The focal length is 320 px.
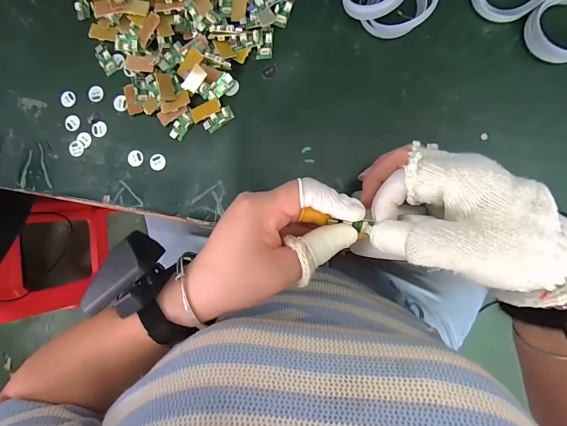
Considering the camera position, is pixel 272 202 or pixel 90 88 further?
pixel 90 88

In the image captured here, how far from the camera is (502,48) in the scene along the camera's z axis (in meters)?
0.32

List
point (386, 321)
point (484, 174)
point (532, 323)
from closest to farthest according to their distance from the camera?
point (484, 174) < point (532, 323) < point (386, 321)

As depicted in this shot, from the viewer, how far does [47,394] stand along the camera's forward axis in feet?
0.77

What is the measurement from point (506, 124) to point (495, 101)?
23 millimetres

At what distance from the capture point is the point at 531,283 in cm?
20.8

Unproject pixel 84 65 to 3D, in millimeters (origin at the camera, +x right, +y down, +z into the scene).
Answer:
(-219, -162, 330)

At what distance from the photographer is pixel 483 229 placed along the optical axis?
0.20 metres

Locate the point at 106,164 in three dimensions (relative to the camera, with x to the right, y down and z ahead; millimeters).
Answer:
(-189, -51, 322)

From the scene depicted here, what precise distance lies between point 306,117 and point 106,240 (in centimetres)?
94.8

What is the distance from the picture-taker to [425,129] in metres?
0.32

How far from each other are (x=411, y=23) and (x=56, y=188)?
1.280 ft

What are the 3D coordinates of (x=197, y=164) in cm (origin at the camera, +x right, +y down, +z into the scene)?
(-8.8, -4.9, 31.6)

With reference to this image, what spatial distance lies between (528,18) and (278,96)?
0.23 metres

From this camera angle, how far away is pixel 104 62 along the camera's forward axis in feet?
1.08

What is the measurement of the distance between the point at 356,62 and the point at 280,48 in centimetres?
7.6

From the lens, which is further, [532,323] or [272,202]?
[532,323]

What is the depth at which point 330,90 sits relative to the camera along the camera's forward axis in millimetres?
319

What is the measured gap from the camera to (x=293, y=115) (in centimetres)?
31.6

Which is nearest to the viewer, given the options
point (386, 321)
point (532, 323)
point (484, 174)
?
point (484, 174)

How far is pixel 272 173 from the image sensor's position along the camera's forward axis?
31.2 cm

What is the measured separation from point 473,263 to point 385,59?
0.700ft
